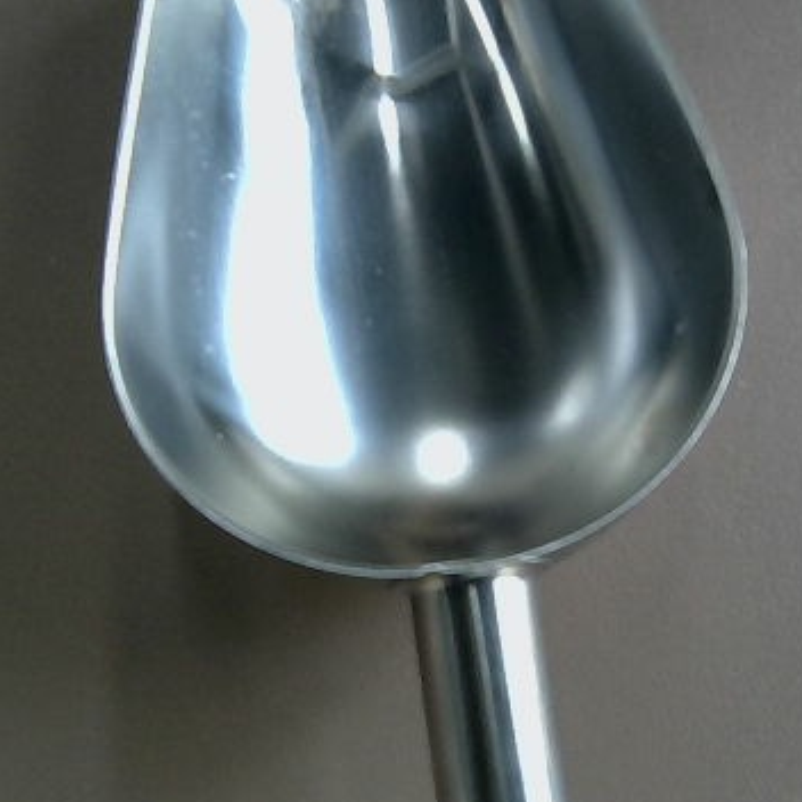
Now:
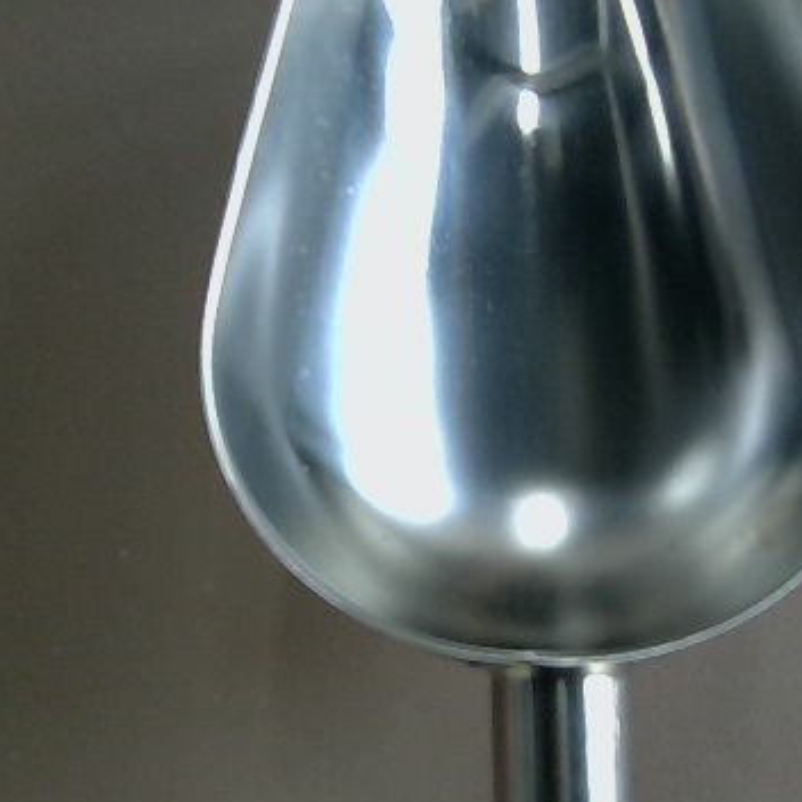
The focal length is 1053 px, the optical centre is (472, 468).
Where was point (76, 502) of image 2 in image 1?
out of view
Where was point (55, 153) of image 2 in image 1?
out of view
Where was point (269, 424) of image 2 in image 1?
moved
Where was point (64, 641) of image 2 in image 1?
out of view
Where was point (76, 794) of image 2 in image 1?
out of view
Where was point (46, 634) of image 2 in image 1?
out of view
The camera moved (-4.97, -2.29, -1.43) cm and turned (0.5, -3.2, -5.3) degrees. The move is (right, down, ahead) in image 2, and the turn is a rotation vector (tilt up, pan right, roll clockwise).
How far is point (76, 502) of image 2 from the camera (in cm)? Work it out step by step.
Same point in image 1: out of view, so can't triangulate
Depth: about 22.1 cm
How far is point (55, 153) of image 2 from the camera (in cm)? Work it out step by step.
Same point in image 1: out of view, so can't triangulate
Depth: about 23.0 cm
